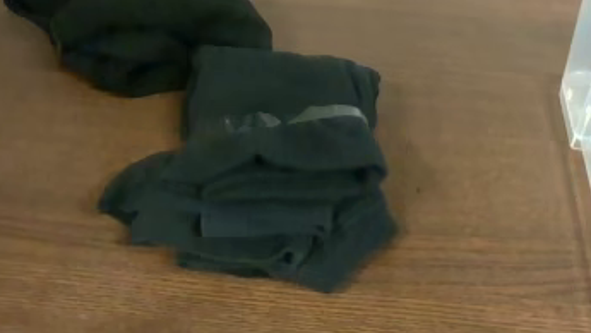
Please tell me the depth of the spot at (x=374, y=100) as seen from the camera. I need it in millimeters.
Close to 330 millimeters.

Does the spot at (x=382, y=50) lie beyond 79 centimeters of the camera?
No

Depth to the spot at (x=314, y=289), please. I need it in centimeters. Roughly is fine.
Around 26 centimeters.

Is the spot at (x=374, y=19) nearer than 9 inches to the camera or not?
No

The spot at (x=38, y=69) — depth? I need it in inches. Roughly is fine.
It's about 16 inches away.

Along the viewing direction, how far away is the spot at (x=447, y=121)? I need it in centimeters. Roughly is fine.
Roughly 36 centimeters.

